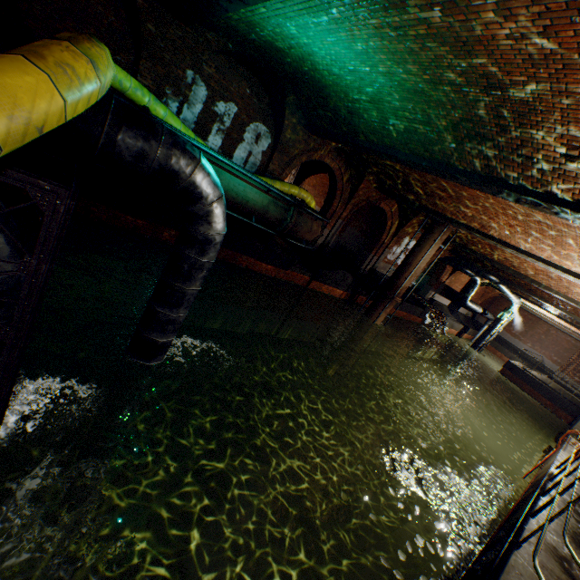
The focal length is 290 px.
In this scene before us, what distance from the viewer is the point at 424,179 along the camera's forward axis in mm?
9727

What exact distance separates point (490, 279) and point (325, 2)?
70.1ft

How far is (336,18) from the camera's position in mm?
4215

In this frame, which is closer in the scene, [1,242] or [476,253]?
[1,242]

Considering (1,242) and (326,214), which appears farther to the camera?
(326,214)

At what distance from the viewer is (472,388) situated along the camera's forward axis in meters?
30.1

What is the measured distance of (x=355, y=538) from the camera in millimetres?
8367

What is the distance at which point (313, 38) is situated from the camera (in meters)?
5.29

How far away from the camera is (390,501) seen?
410 inches

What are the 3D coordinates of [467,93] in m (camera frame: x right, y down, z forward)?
(2.66, -2.95, 4.36)

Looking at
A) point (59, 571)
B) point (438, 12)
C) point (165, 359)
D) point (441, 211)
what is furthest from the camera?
point (441, 211)

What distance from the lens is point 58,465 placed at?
6.22 meters

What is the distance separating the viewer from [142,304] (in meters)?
10.1

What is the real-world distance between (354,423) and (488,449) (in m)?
11.7

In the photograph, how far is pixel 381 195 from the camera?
47.6ft

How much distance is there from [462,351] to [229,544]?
31.7 metres

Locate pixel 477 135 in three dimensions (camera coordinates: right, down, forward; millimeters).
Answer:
(3252, -2685, 5039)

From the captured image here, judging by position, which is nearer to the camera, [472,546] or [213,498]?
[472,546]

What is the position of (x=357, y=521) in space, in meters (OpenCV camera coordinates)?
(2.09, 7.15, 8.96)

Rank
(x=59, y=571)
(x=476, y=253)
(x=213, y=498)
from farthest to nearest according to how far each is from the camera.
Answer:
1. (x=476, y=253)
2. (x=213, y=498)
3. (x=59, y=571)

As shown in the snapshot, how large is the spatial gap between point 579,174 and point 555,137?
73 centimetres

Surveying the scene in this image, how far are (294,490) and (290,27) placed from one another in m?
11.6

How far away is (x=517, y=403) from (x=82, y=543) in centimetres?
2712
